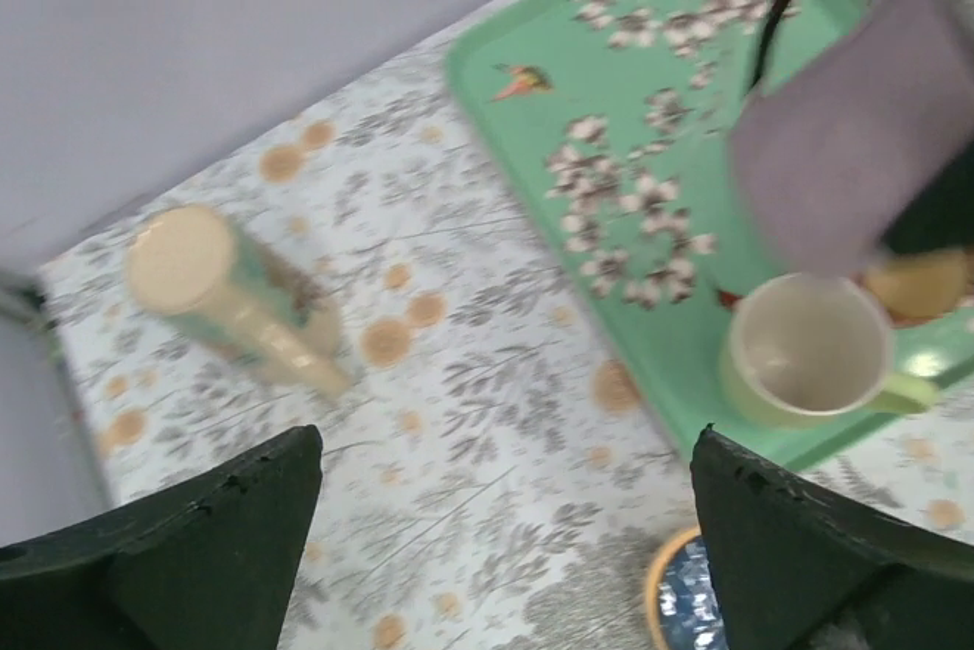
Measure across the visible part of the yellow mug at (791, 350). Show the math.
Actual size ~ 8.8 cm
Edges: (721, 360), (892, 338)
Size in pixels = sqrt((892 - 721)**2 + (360 - 338)**2) = 172 px
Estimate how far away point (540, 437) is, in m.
0.456
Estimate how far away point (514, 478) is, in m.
0.451
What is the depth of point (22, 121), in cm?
45.9
